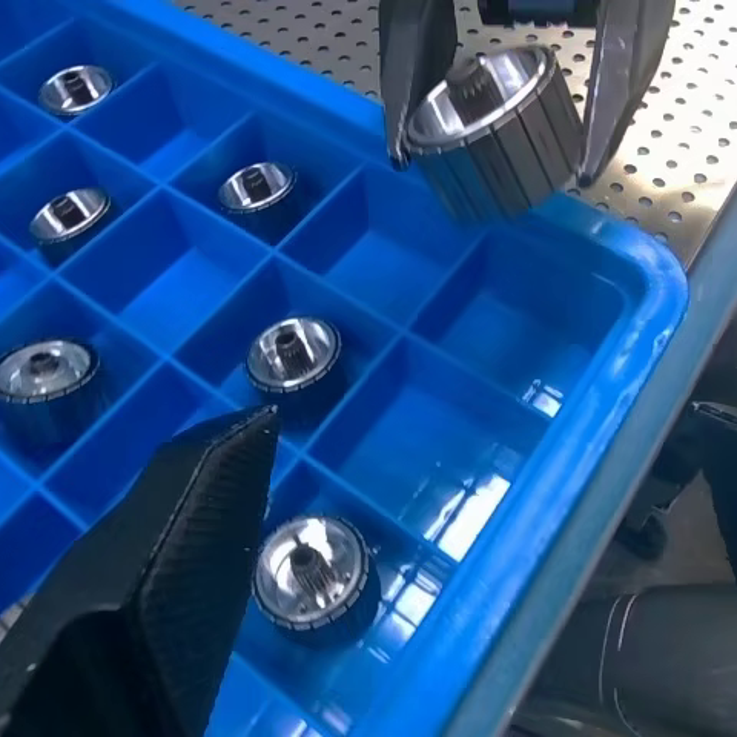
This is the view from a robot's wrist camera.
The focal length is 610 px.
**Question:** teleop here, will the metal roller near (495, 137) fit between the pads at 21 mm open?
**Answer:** no

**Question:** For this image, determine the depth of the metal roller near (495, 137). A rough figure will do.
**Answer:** 0.13 m

